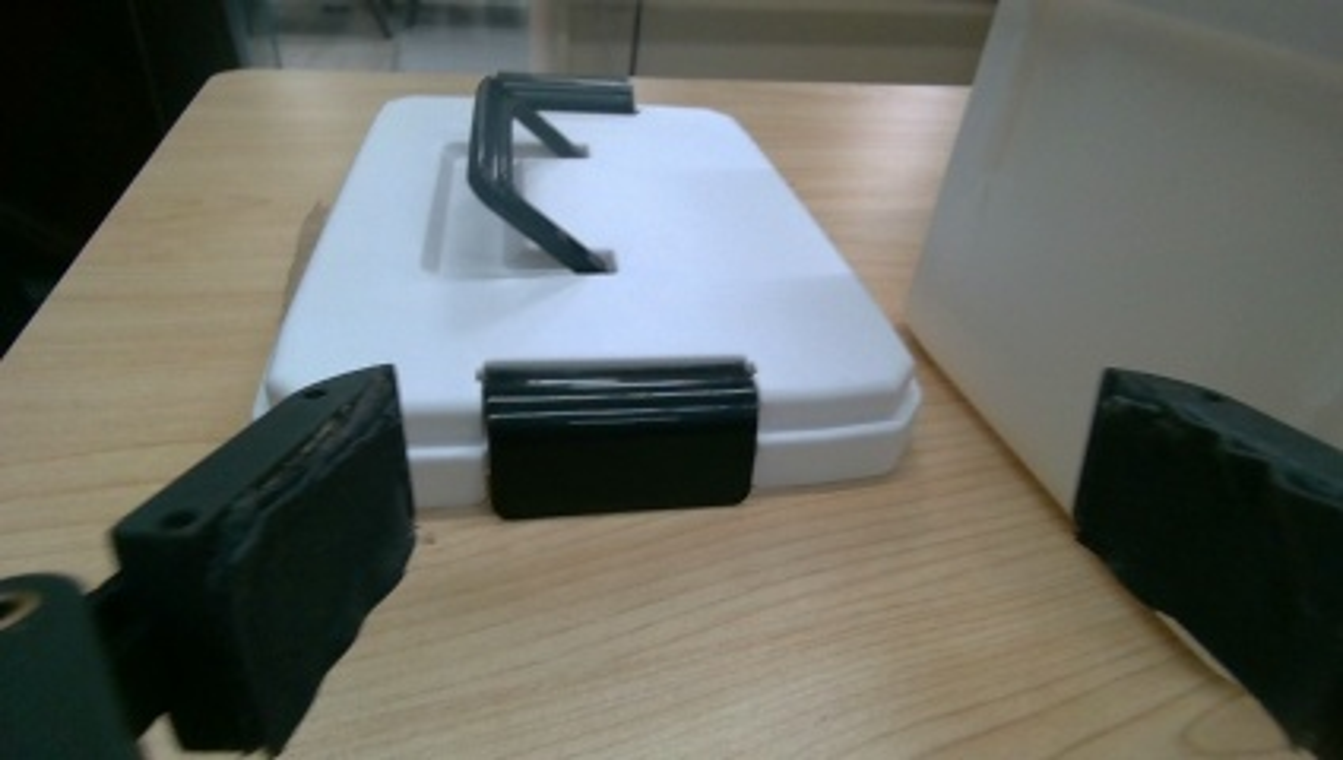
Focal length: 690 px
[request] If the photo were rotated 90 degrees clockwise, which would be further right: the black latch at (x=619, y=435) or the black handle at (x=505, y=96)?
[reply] the black handle
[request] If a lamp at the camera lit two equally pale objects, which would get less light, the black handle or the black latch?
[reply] the black handle
